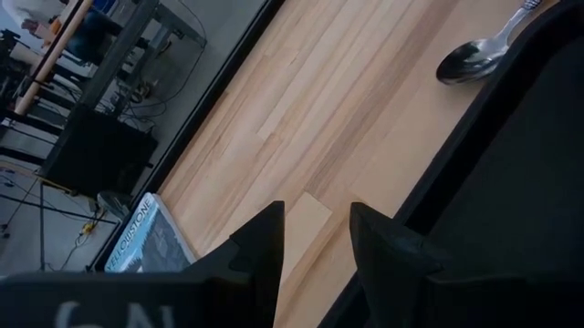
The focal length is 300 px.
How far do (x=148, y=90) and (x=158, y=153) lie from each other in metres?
0.89

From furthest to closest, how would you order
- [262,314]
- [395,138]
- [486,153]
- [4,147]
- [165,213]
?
[4,147] > [165,213] > [395,138] > [486,153] > [262,314]

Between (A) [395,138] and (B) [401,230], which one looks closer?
(B) [401,230]

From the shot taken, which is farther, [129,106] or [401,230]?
[129,106]

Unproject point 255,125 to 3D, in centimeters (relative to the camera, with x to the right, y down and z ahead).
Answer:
(-5.1, -5.5, 39.4)

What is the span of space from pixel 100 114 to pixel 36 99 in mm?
600

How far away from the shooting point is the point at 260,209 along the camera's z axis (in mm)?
335

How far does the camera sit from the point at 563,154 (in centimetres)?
19.2

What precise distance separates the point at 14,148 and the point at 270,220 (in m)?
3.88

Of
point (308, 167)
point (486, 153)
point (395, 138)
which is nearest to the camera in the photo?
point (486, 153)

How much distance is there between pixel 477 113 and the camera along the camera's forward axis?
214mm

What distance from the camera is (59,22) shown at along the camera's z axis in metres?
2.21

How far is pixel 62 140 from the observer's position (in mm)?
2033

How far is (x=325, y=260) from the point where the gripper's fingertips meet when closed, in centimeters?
17.0

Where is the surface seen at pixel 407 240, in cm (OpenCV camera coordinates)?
(2.9, 1.9, 7.4)

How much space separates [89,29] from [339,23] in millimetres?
2810

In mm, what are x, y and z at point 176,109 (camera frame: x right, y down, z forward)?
(-1010, -490, 2528)

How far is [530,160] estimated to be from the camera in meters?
0.20

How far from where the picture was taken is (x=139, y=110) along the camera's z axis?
2908 millimetres

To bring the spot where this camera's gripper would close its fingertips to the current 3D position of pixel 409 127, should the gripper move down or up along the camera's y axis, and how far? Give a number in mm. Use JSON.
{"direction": "up", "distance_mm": 55}

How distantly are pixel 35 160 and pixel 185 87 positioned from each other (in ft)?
5.99

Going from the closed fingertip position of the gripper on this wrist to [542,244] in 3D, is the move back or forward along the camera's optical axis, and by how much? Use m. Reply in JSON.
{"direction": "forward", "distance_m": 0.073}

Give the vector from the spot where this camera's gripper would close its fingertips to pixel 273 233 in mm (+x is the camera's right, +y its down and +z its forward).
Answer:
(-16, -1, -31)

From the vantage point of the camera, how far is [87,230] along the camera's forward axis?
2.69 m

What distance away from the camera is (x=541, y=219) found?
7.36 inches

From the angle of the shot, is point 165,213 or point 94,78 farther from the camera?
point 94,78

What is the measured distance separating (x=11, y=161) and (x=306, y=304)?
4.00 m
